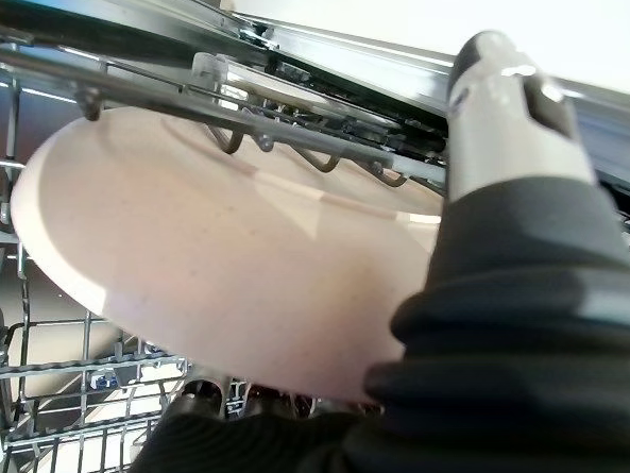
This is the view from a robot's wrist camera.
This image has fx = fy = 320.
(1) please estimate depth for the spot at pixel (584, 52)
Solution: Approximately 13.3cm.
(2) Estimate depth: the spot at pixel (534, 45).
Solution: Approximately 14.8cm.
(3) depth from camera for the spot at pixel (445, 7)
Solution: Approximately 18.5cm.
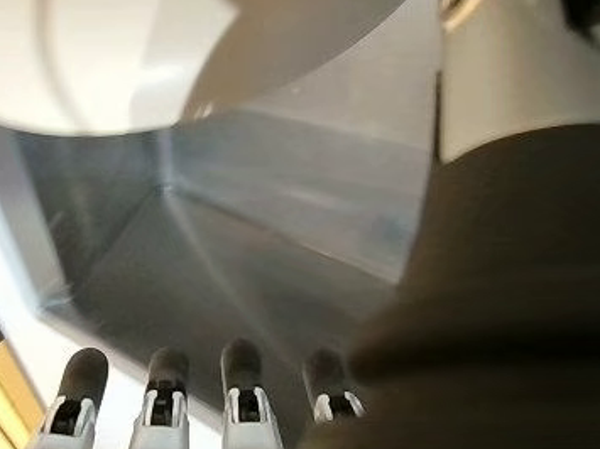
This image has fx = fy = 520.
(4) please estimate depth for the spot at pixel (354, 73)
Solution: Approximately 44.7cm.
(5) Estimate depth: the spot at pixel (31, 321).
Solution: Approximately 45.7cm.
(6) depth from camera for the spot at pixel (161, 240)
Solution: Approximately 55.4cm.
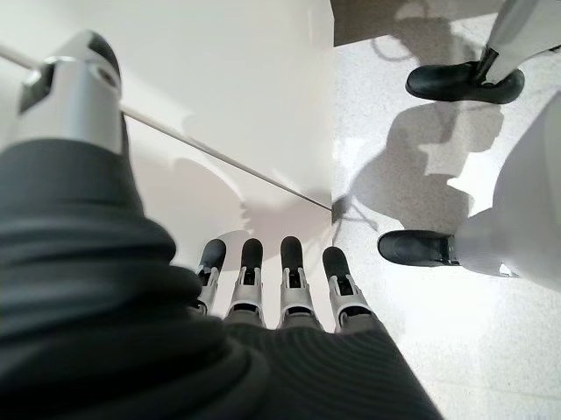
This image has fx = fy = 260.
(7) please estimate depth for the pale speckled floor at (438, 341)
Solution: Approximately 47.5cm.
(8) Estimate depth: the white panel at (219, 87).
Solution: Approximately 18.6cm.
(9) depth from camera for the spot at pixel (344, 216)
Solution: Approximately 56.1cm.
